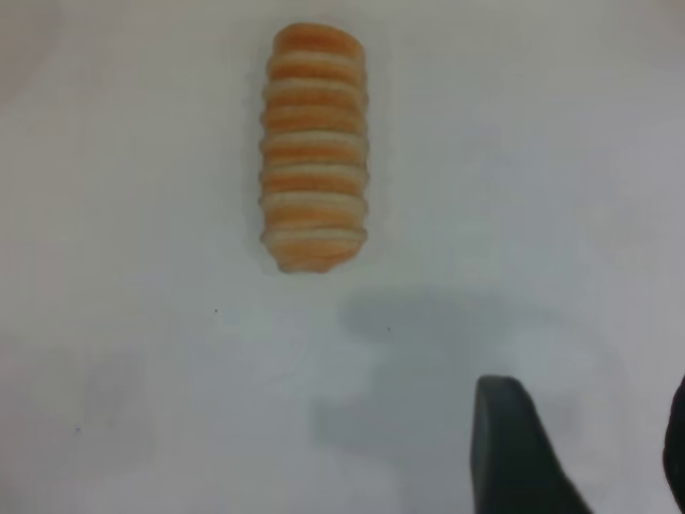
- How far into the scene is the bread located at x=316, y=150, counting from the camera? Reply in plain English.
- About 36.7 centimeters from the camera.
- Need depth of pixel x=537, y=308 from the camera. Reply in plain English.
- The depth is 40.4 centimeters.
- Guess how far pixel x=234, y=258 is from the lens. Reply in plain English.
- The depth is 39.9 centimeters.
